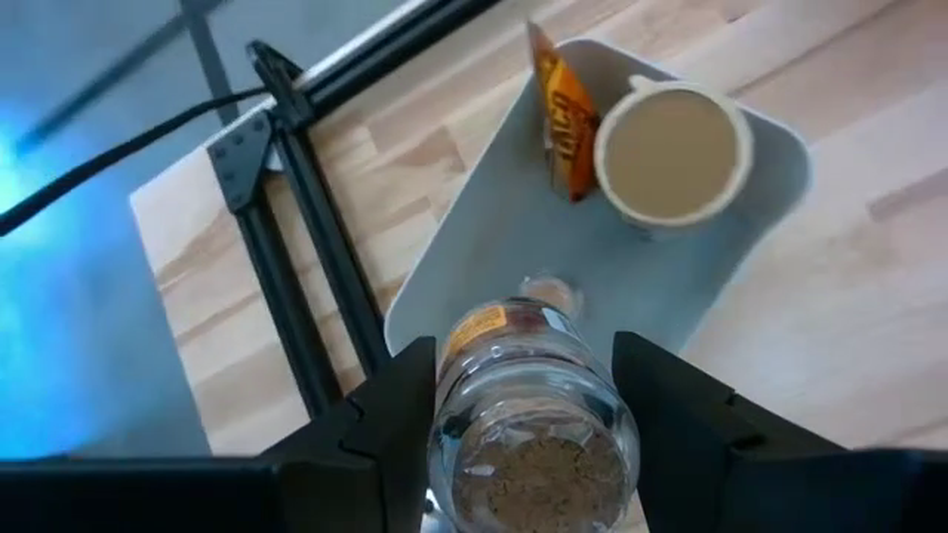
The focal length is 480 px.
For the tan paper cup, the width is 60 mm.
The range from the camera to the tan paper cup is 190 mm.
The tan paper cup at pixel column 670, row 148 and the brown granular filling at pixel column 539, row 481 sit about 154 mm from each other.
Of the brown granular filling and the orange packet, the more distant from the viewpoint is the orange packet.
